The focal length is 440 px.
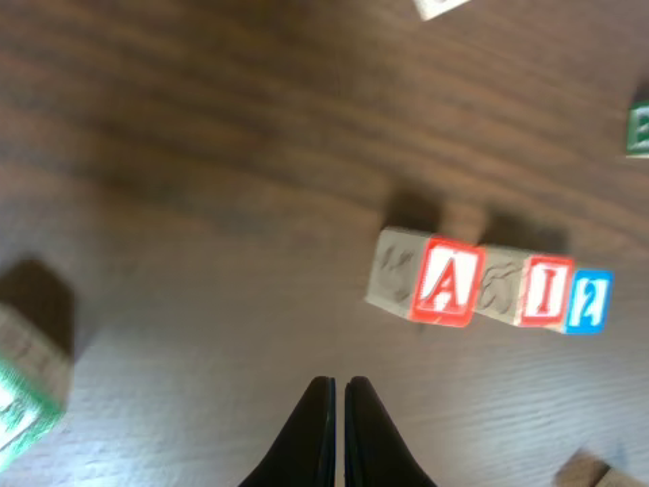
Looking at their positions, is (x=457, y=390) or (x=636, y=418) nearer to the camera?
(x=457, y=390)

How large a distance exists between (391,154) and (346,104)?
2.7cm

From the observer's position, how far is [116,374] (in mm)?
141

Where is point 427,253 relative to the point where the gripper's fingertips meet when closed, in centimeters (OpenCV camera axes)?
(3.5, -3.0, 6.0)

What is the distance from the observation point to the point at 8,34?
11.8 cm

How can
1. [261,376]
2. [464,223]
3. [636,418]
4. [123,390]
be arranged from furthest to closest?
[636,418], [464,223], [261,376], [123,390]

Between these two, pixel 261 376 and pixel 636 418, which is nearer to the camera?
pixel 261 376

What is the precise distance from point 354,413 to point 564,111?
21.0 cm

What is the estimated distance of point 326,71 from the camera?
6.27 inches

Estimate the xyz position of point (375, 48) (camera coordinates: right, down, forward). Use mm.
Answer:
(19, -75, 167)

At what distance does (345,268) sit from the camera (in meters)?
0.174

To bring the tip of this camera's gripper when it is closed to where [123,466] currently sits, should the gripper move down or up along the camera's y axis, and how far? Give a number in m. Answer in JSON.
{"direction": "down", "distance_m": 0.040}

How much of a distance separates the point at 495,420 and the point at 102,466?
7.22 inches

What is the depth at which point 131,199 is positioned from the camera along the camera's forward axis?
137mm

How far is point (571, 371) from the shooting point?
25.1cm

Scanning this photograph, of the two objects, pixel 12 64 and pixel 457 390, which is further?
pixel 457 390

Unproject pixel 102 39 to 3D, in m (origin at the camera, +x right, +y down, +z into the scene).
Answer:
(-0.064, -0.059, 0.128)

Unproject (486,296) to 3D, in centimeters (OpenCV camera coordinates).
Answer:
(7.1, 2.3, 18.9)

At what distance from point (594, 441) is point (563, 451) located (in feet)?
0.103

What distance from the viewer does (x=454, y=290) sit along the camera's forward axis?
161 millimetres

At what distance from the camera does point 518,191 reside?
212 millimetres

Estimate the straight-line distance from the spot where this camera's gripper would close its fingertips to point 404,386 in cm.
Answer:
11.0

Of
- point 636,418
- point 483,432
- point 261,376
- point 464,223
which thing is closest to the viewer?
point 261,376

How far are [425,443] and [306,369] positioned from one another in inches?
3.12

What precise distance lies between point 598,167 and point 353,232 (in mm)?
159

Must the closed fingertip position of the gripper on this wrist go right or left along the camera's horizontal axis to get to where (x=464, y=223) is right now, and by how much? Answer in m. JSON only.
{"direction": "right", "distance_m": 0.062}

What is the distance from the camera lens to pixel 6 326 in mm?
115
